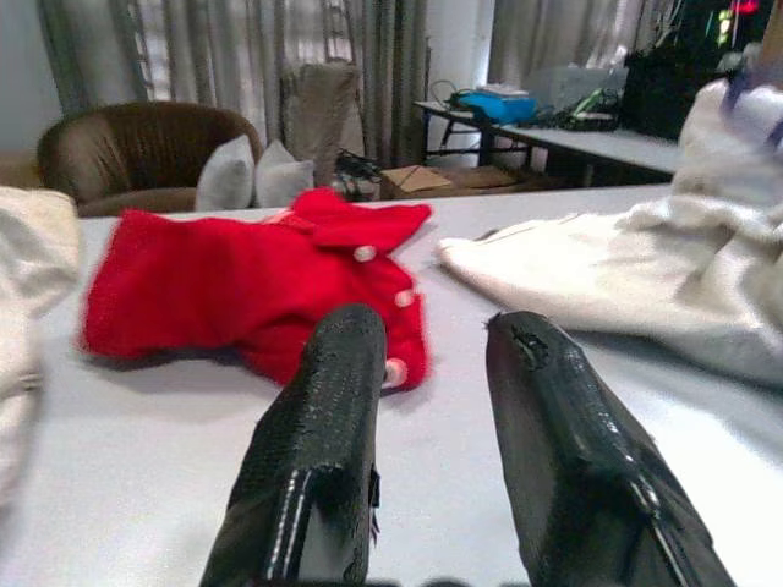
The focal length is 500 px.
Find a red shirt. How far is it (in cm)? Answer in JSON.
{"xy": [246, 287], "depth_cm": 30.8}
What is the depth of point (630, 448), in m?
0.061
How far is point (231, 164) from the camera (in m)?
1.239
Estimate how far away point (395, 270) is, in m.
0.353
